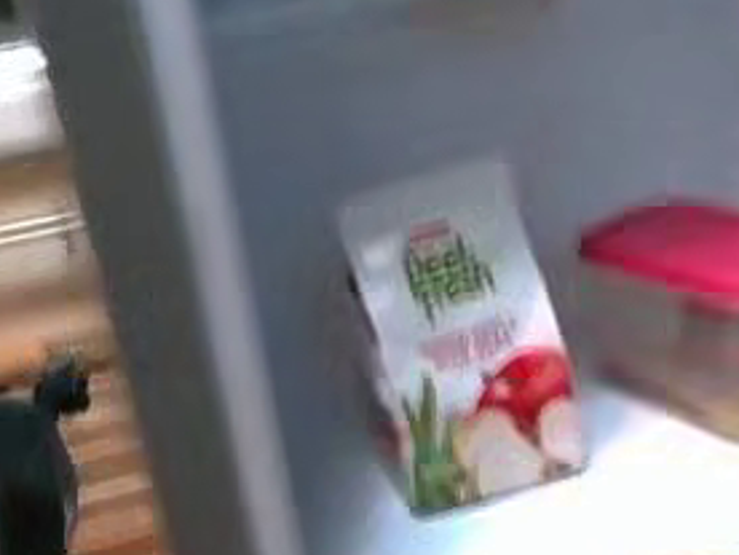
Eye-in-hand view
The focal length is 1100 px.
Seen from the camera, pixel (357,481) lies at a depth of 0.43 meters.
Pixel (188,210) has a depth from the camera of 0.27 meters.
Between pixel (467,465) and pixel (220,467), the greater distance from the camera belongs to pixel (467,465).
